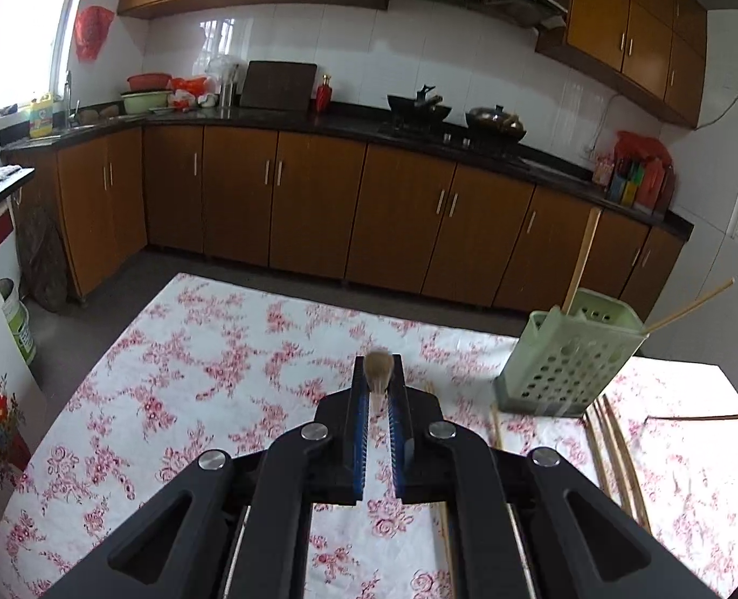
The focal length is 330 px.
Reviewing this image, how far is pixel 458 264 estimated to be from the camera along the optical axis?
1.52 metres

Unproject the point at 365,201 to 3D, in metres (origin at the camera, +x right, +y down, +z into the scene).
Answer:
(-0.017, -0.419, 1.379)

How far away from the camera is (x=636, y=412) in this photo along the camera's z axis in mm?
354

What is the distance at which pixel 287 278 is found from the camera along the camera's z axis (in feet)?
5.38

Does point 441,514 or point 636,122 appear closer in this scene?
point 441,514

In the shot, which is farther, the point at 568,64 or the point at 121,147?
the point at 568,64

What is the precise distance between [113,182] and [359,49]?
4.751 ft

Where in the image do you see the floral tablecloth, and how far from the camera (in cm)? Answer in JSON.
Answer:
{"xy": [207, 380], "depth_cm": 30.4}

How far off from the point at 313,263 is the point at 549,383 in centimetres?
136.0

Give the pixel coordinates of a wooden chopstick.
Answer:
(379,366)

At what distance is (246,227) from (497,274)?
1229 mm

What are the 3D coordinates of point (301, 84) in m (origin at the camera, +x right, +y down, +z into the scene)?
(-0.384, -1.176, 1.526)

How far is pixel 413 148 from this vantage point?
124.0 centimetres

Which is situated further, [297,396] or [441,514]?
[297,396]

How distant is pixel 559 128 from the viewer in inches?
62.07

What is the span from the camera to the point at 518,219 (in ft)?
4.48

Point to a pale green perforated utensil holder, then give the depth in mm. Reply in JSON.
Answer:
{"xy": [567, 363], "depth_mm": 294}

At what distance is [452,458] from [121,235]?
1.78 m

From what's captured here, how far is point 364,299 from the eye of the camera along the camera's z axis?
1608 mm

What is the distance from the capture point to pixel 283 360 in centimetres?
35.3
